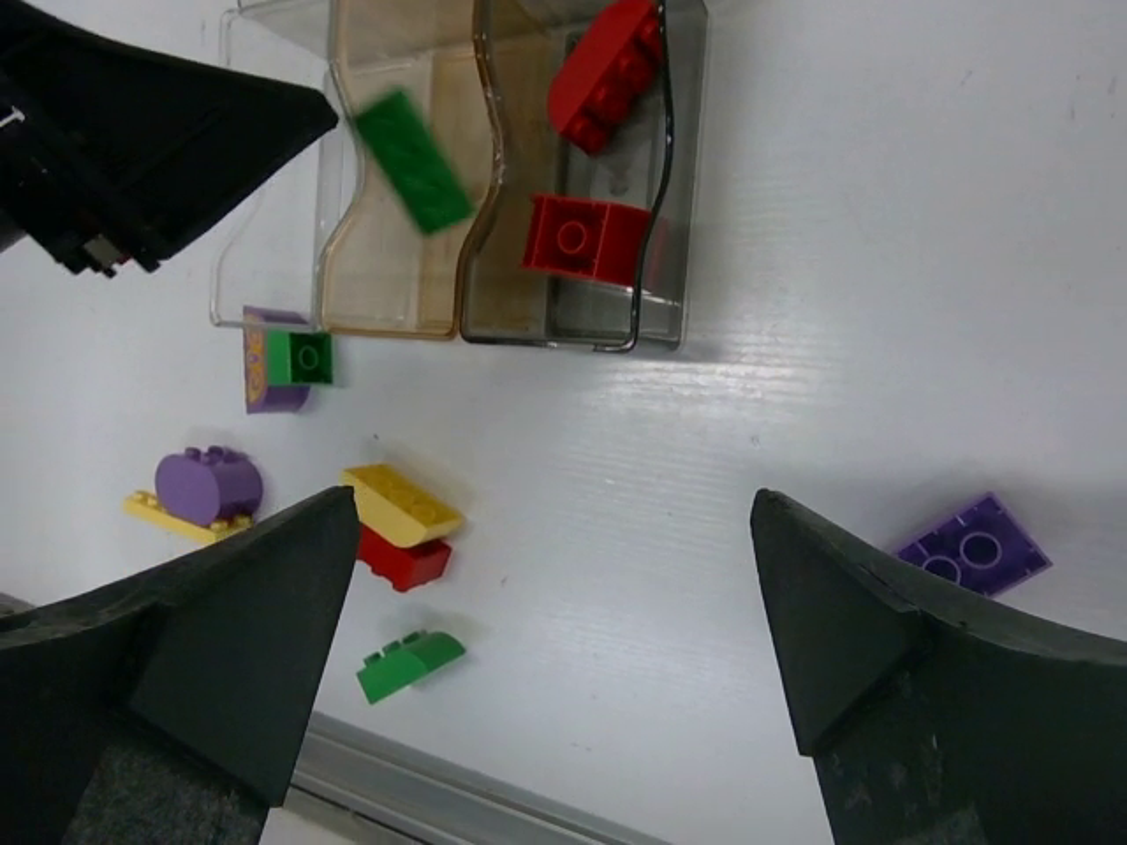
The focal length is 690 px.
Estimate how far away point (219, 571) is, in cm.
9.6
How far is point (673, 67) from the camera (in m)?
0.294
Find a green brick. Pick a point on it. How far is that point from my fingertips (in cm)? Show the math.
Where the fingertips would meet: pixel (551, 506), depth ≈ 14.9 cm
Green brick: pixel (300, 360), depth ≈ 38.9 cm
Forward = object depth − fingertip depth = 38.9 − 14.9 = 24.0 cm
Right of the fingertips ≈ -15.1 cm
Down from the fingertips ≈ -5.2 cm
Distance = √(forward² + right² + down²) = √(24.0² + (-15.1)² + (-5.2)²) = 28.8 cm
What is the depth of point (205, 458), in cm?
42.7
